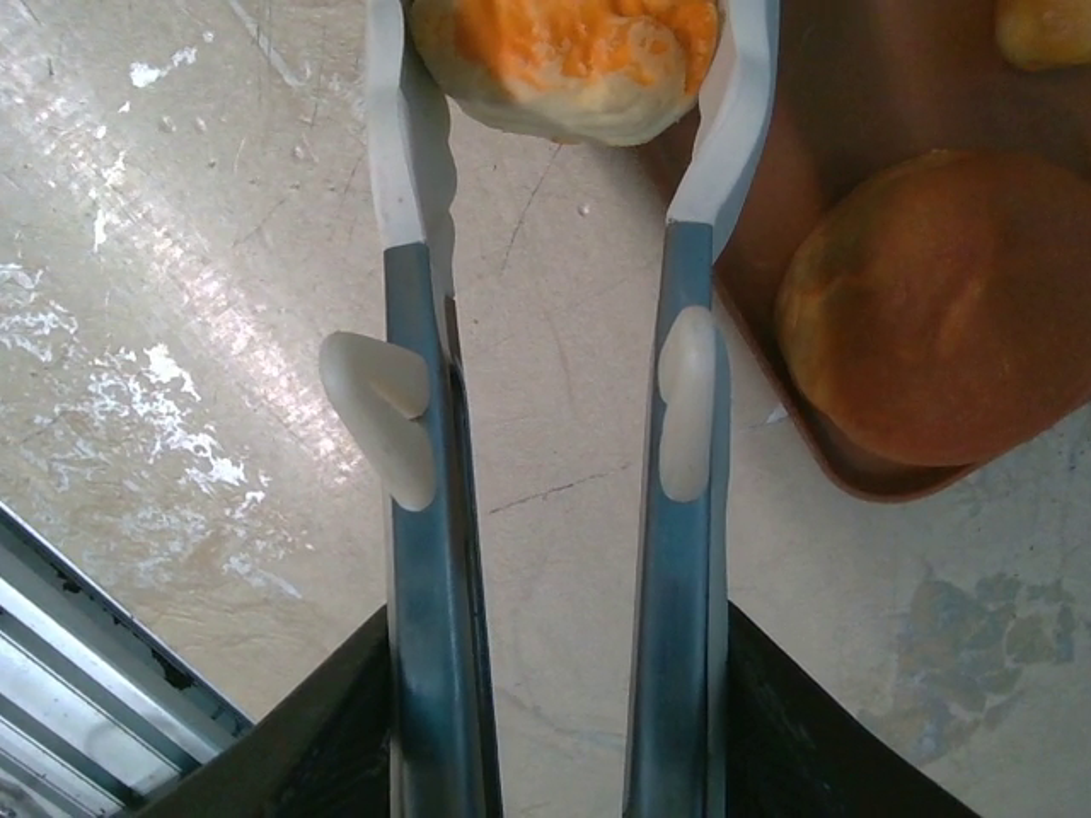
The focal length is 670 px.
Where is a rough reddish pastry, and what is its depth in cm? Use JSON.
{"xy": [933, 305], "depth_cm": 16.9}
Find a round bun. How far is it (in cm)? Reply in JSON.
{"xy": [604, 72], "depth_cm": 11.5}
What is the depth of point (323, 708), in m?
0.06
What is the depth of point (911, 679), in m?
0.28
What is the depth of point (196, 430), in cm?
21.0
